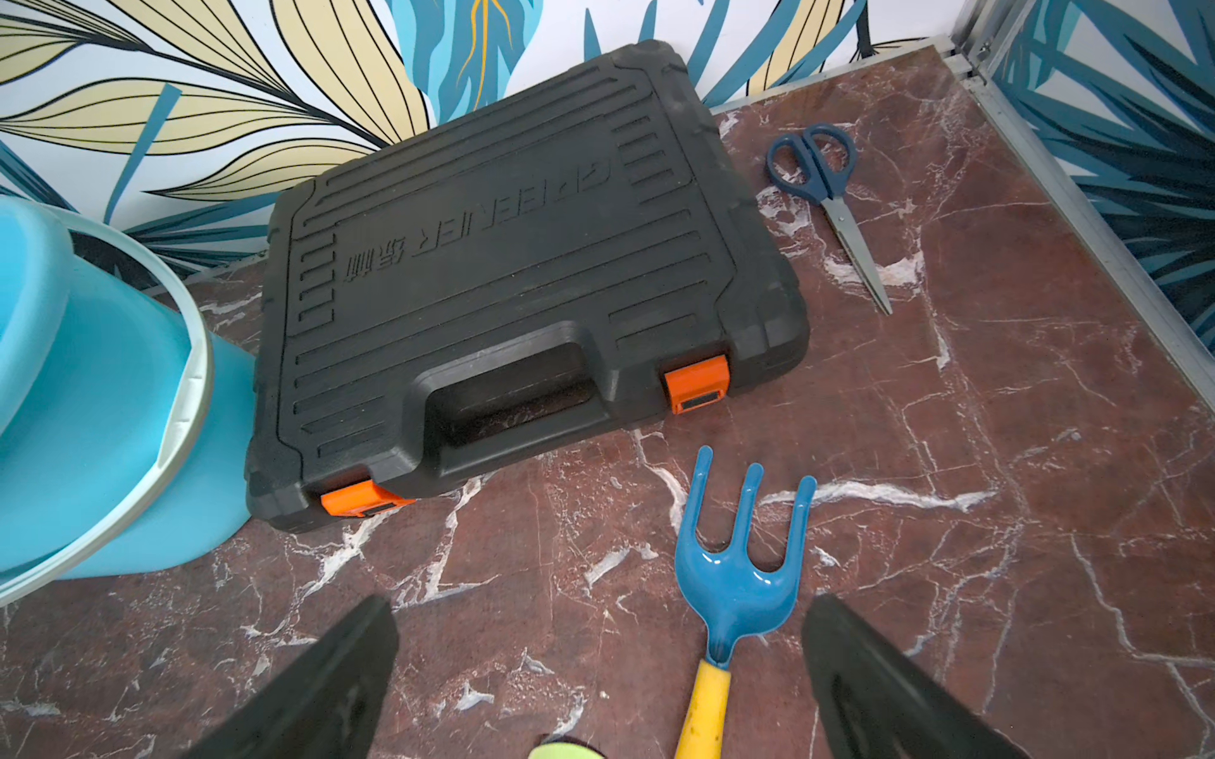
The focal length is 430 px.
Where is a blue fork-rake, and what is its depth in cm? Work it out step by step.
Position in the image: (744, 599)
Opposite edges: (687, 601), (787, 619)
Apparent span = √((787 - 687)² + (619 - 601)²) = 102 px
Real span ≈ 5.7 cm
Depth = focal length × real span / apparent span = 430 × 5.7 / 102 = 24.0 cm
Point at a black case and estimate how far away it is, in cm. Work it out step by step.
Position in the image: (542, 254)
Opposite edges: (257, 364), (752, 195)
Apparent span = √((752 - 257)² + (364 - 195)²) = 523 px
Real span ≈ 35.4 cm
Depth = focal length × real span / apparent span = 430 × 35.4 / 523 = 29.1 cm
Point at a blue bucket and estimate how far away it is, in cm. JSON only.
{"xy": [116, 441], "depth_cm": 24.0}
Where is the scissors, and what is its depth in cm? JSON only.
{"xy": [824, 183], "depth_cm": 34.0}
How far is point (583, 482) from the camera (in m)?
0.30
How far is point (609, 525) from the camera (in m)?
0.29
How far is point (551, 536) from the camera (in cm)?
29.5
